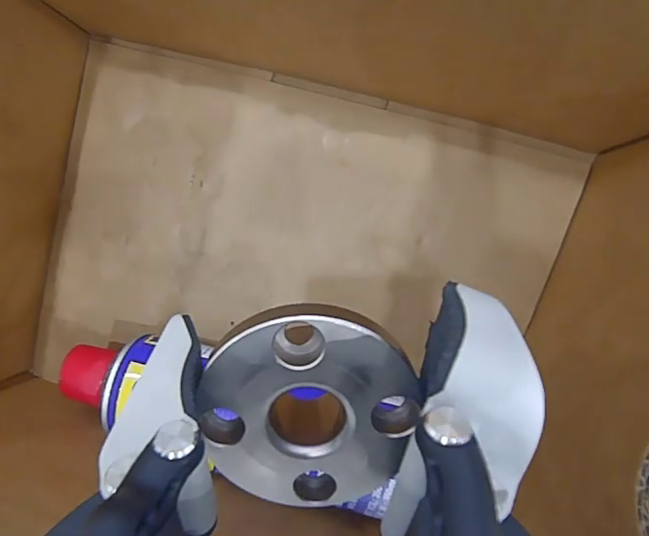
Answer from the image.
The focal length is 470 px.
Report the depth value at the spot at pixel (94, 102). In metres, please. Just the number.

0.278

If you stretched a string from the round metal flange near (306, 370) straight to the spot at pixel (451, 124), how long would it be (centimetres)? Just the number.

19.3

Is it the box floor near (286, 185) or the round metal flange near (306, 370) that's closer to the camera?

round metal flange

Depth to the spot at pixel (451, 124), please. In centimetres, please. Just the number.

25.7

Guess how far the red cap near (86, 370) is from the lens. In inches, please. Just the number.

9.4

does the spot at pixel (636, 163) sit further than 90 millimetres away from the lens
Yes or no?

Yes

